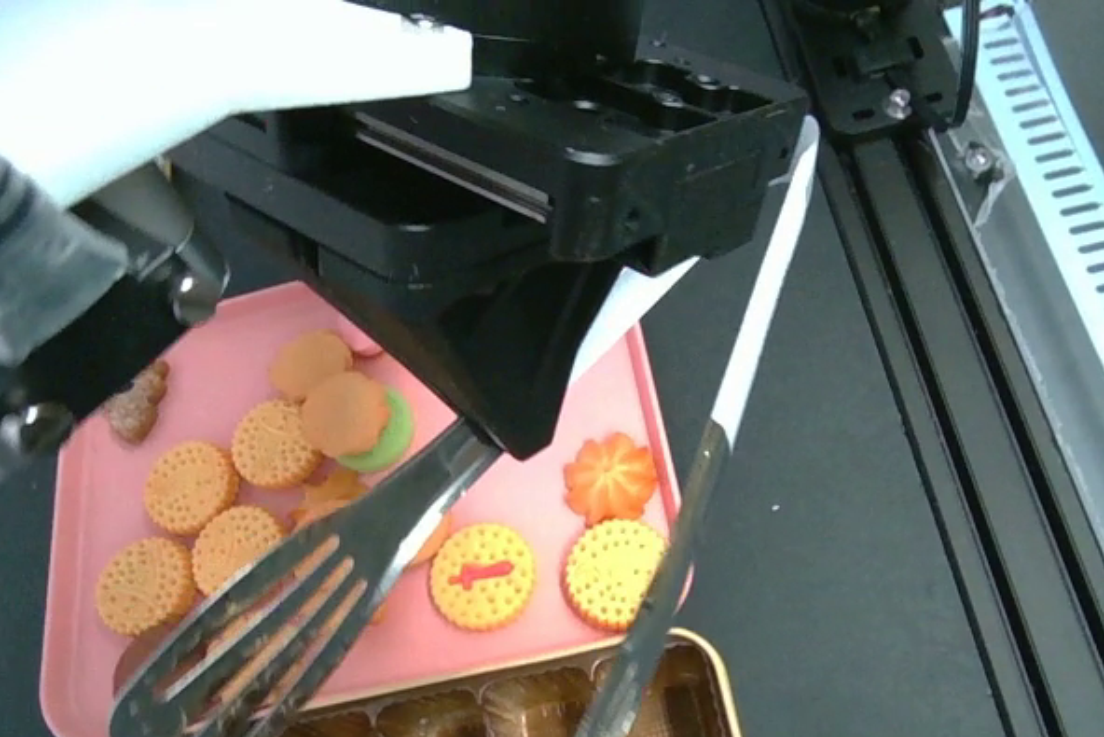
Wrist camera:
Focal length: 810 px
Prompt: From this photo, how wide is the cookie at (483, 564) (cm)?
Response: 4.7 cm

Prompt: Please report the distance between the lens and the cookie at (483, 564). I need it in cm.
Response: 36.1 cm

